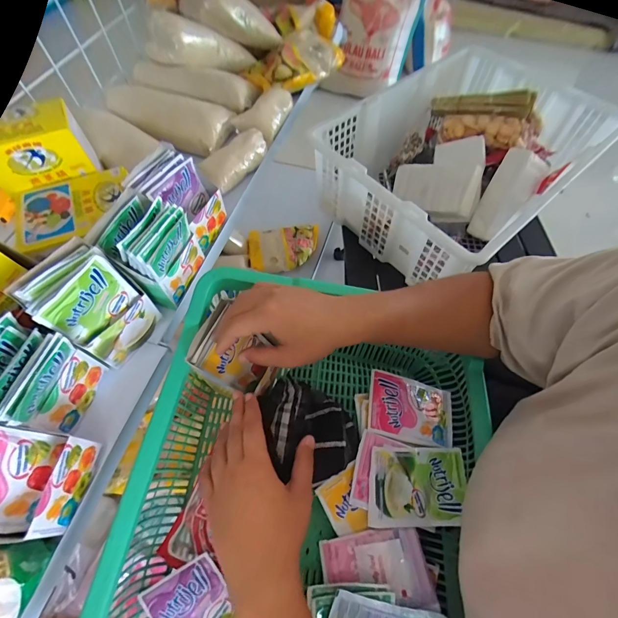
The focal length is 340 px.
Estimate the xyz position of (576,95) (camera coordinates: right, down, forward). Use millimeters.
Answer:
(517, -412, 649)

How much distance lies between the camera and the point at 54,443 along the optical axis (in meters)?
0.315

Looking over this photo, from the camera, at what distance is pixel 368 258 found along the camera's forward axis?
2.159 feet

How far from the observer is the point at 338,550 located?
1.138 feet

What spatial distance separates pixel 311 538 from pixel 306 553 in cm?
1.5

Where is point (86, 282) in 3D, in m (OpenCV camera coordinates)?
(-0.218, -0.026, 0.330)

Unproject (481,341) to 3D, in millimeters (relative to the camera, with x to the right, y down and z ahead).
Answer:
(184, 35, 357)

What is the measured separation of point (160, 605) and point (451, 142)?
795mm

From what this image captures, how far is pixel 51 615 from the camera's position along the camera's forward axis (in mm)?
550

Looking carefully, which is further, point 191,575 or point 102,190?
point 102,190

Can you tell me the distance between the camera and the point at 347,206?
612mm

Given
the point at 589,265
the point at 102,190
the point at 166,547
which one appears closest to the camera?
the point at 589,265

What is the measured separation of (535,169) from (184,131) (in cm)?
60.7

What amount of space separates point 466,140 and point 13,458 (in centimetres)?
78.5

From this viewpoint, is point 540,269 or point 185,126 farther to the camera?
point 185,126

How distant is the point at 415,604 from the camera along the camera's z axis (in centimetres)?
32.7

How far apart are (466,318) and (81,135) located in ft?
1.849

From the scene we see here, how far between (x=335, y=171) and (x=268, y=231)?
467mm

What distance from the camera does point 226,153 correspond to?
526 millimetres

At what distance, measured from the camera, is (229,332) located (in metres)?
0.325

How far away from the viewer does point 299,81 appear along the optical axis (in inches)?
27.02

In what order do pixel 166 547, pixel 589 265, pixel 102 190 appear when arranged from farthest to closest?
1. pixel 102 190
2. pixel 166 547
3. pixel 589 265

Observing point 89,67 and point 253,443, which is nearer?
point 253,443
